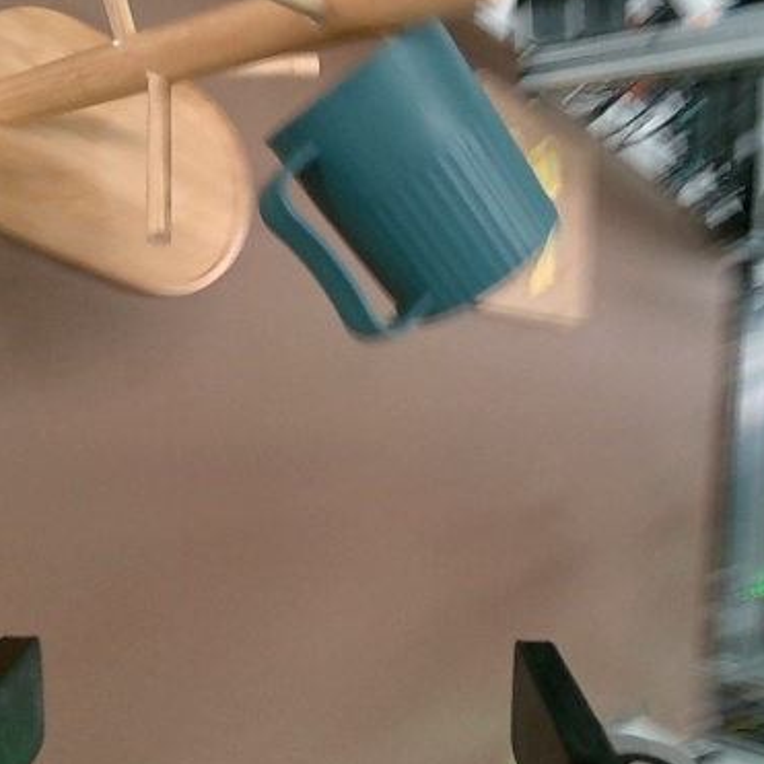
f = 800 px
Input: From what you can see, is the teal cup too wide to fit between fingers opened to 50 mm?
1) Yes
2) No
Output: 1) Yes
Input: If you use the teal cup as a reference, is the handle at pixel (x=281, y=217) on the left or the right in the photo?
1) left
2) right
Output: 1) left
